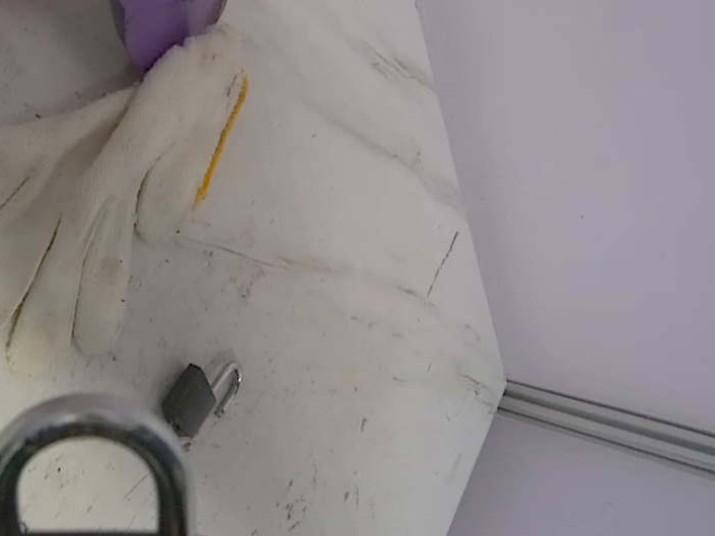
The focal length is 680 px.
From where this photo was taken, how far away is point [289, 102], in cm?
42.4 centimeters
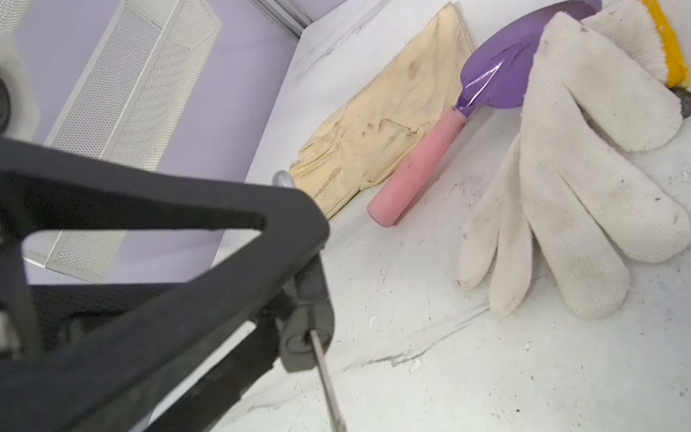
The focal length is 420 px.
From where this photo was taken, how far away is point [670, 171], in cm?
21.3 centimeters
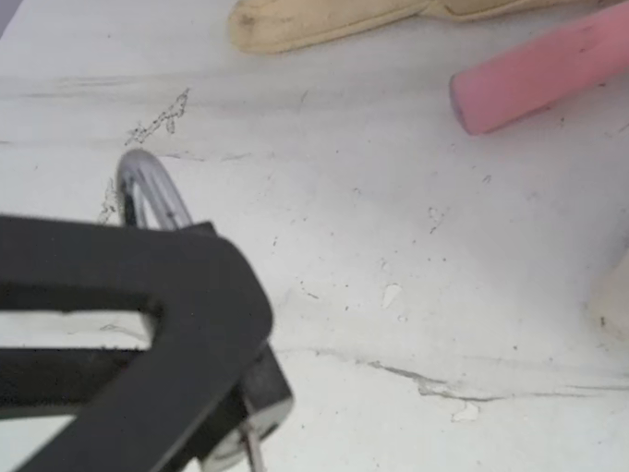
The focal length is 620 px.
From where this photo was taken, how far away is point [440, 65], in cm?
29.2 centimeters
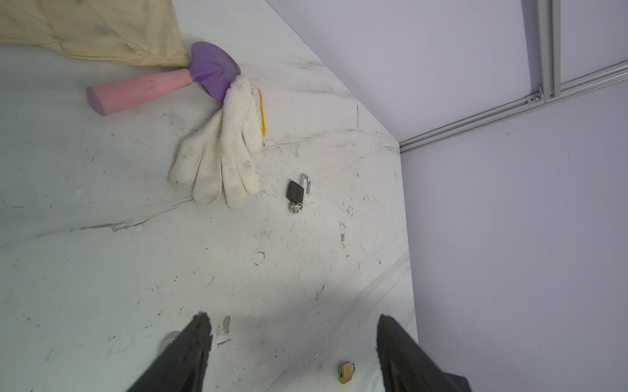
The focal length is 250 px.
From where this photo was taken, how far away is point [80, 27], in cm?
21.7 centimeters
